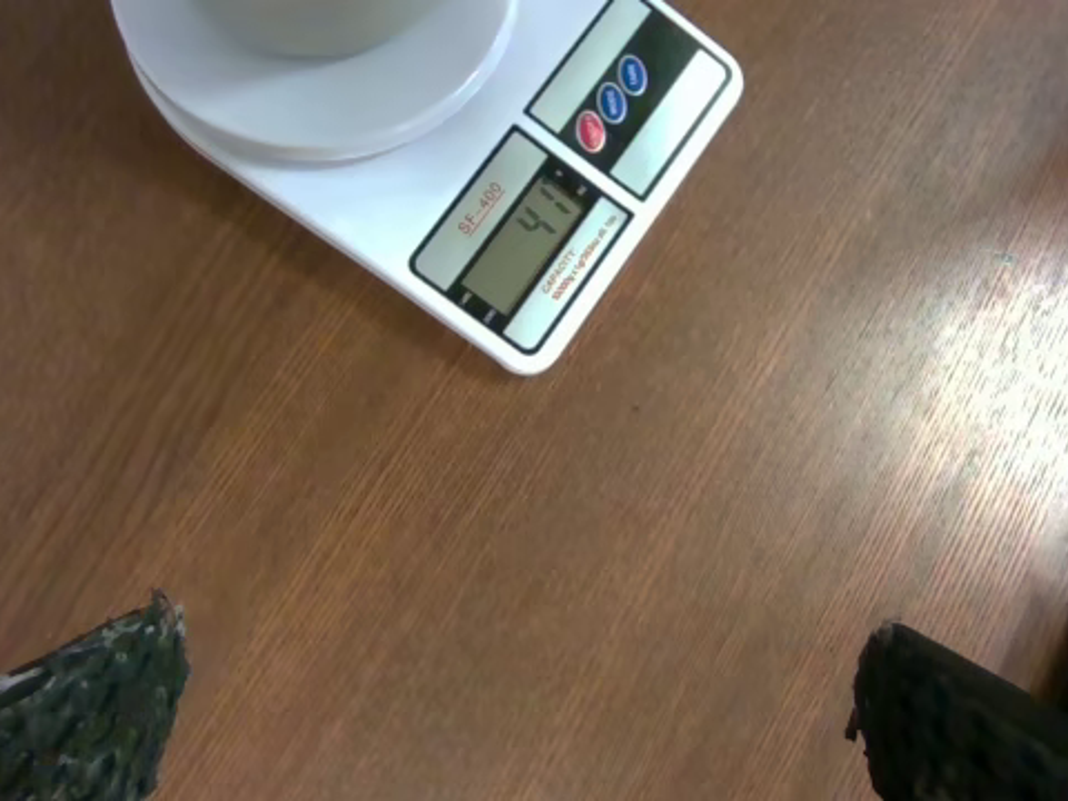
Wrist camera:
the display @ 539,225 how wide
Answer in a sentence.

The true width of the display @ 539,225 is 21 millimetres.

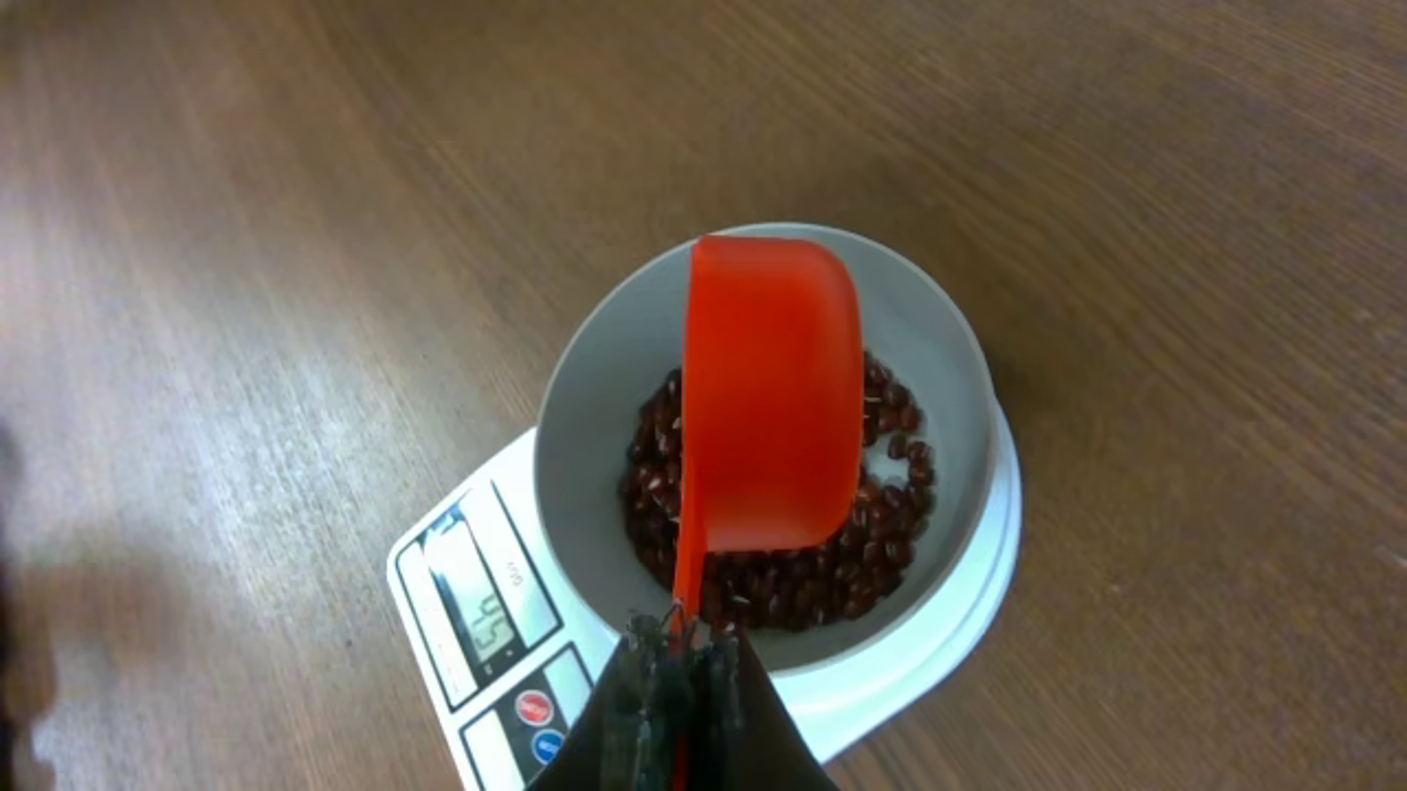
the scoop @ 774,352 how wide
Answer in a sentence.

The true width of the scoop @ 774,352 is 27 millimetres.

